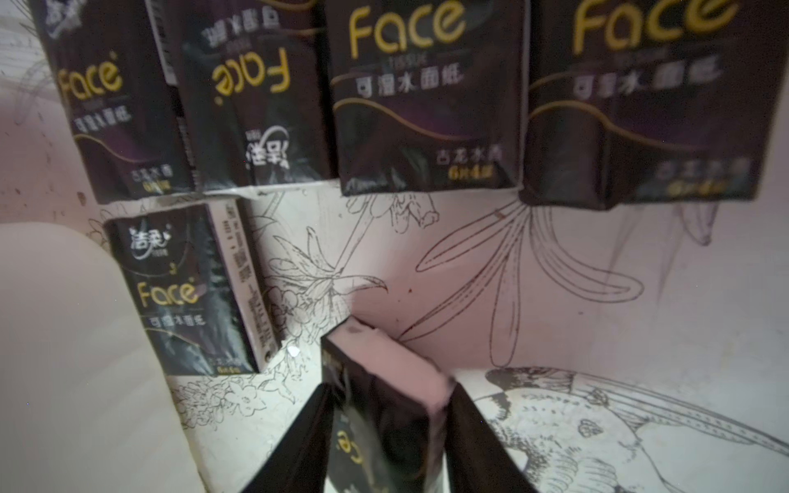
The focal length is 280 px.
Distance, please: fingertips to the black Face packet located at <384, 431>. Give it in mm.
Approximately 12 mm.

